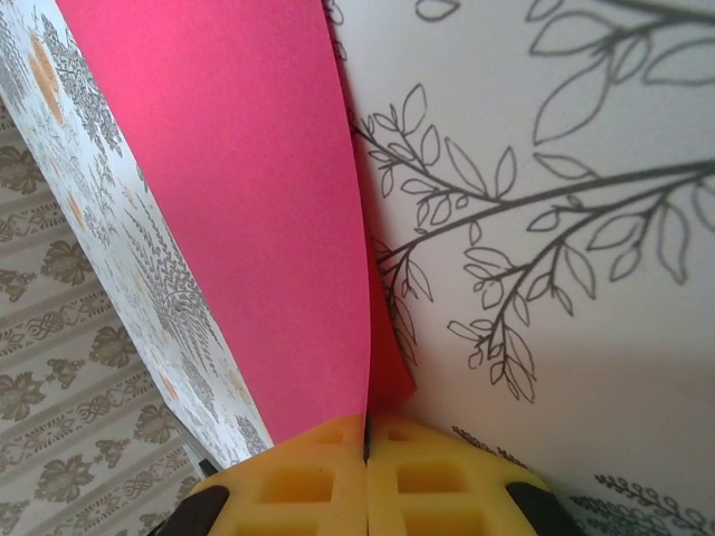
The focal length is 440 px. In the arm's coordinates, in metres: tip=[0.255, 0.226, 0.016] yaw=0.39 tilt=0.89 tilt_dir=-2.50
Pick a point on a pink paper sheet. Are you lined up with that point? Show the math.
Pink paper sheet: at (221, 88)
Spot straight below the gripper: (387, 417)
Error right in the picture: about -0.046 m
Error up in the picture: about 0.061 m
Picture right, in the arm's axes = (cos(yaw), sin(yaw)) = (cos(0.39), sin(0.39)) = (0.925, 0.380)
Picture up, in the arm's axes = (-sin(yaw), cos(yaw)) = (-0.380, 0.925)
Move = error right * picture right + error up * picture up = -0.046 * (0.925, 0.380) + 0.061 * (-0.380, 0.925) = (-0.066, 0.039) m
Goal = tip + move = (0.255, 0.226) + (-0.066, 0.039) = (0.189, 0.265) m
Length of the move = sqrt((-0.066)^2 + 0.039^2) = 0.077 m
Lined up (within 0.02 m)? 0.077 >= 0.02, so no
